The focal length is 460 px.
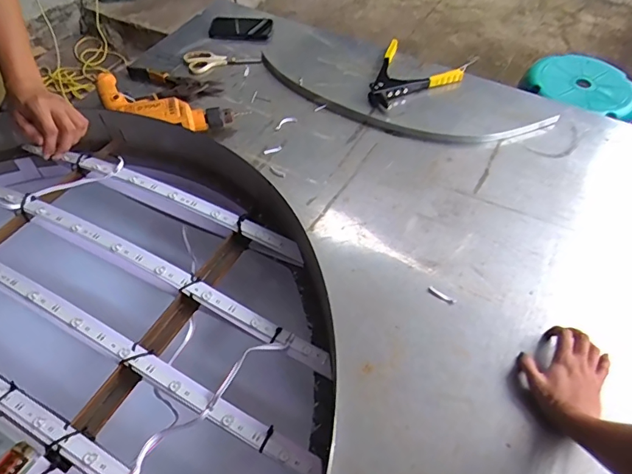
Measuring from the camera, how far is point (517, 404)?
2.117 ft

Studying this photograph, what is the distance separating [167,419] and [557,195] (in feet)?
2.550

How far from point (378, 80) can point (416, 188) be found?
35.1cm

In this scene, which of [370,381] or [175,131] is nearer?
[370,381]

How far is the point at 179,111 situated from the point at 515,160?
705 mm

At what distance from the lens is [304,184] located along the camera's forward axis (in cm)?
91.3

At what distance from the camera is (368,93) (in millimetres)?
1087

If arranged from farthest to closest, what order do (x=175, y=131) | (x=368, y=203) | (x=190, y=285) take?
(x=368, y=203)
(x=175, y=131)
(x=190, y=285)

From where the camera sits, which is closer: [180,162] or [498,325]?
[498,325]

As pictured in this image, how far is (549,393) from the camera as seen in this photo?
0.615 m

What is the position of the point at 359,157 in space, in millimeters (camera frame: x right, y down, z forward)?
(90, -164, 943)

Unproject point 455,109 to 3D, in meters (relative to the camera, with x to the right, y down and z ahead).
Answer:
(0.325, -0.295, 1.064)

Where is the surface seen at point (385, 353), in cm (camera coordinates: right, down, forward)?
(10.3, 17.2, 68.1)

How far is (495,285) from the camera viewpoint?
760 mm

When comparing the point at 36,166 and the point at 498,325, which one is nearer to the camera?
the point at 498,325

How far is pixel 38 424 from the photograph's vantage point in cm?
51.7

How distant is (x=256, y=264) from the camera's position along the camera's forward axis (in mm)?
831

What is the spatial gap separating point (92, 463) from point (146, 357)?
12.3cm

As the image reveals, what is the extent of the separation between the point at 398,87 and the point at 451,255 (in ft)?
1.560

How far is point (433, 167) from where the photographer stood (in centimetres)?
92.8

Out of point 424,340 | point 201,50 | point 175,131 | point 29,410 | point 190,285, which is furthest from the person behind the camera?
point 201,50

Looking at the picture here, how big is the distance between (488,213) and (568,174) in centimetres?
19.6

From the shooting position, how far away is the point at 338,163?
94.5 centimetres
